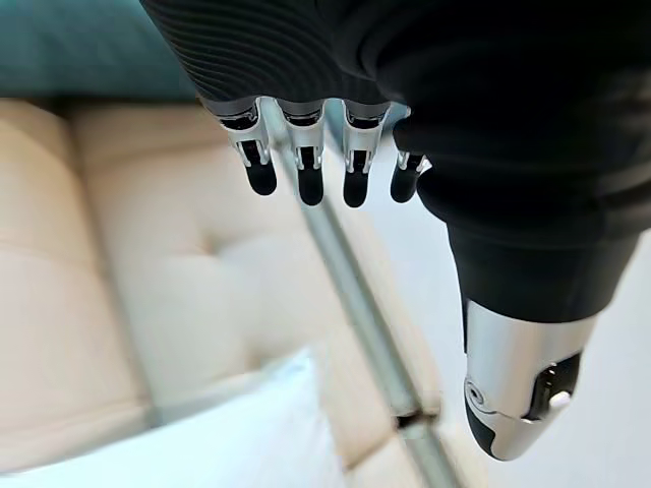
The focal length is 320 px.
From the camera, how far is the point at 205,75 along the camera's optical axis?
0.083 meters

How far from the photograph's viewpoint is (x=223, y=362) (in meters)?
0.468

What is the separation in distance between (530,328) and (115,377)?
1.691 feet

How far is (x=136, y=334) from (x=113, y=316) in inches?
1.67

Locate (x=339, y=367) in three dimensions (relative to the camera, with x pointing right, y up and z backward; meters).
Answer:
(0.012, -0.173, -0.521)

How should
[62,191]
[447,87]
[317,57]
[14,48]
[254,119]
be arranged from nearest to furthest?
[447,87], [317,57], [254,119], [14,48], [62,191]

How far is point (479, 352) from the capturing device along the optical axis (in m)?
0.081

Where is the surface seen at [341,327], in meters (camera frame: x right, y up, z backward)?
(0.016, -0.115, -0.556)

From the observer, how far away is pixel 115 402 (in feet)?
1.386

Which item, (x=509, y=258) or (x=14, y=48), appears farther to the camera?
(x=14, y=48)

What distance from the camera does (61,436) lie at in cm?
34.1

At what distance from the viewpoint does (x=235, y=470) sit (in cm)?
29.6

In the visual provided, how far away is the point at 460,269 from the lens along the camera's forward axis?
7.1cm

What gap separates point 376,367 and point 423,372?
0.084 meters

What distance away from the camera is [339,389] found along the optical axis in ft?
1.660

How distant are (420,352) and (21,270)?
58.2 cm

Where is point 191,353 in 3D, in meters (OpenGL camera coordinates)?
(-0.203, -0.132, -0.461)

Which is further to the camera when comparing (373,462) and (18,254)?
(373,462)

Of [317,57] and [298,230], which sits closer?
[317,57]

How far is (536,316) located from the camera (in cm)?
6.4

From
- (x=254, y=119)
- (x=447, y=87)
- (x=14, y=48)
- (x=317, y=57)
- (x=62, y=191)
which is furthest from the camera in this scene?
(x=62, y=191)

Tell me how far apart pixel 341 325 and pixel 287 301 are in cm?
10.8

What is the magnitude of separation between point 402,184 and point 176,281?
0.427 meters
